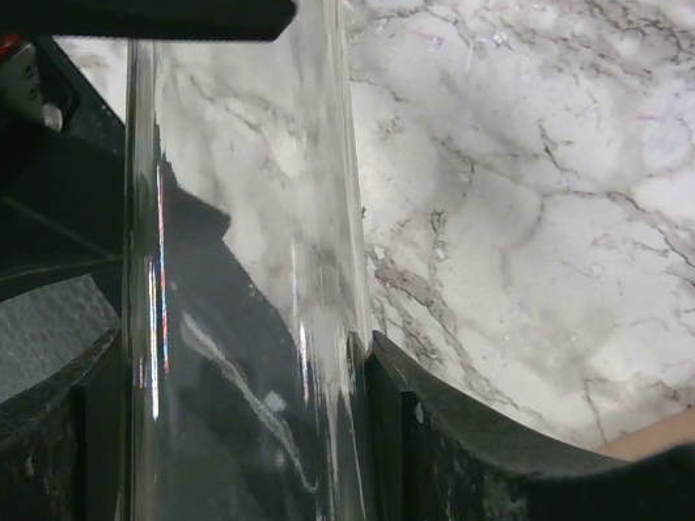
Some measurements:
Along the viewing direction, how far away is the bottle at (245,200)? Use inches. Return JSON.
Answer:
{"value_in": 4.7}
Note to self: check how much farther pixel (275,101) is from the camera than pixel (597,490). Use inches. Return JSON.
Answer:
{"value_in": 3.3}
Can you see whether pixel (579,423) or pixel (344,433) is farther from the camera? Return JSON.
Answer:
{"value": "pixel (579,423)"}
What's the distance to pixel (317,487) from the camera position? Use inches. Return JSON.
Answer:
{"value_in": 4.1}
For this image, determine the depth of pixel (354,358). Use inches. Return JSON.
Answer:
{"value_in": 4.6}
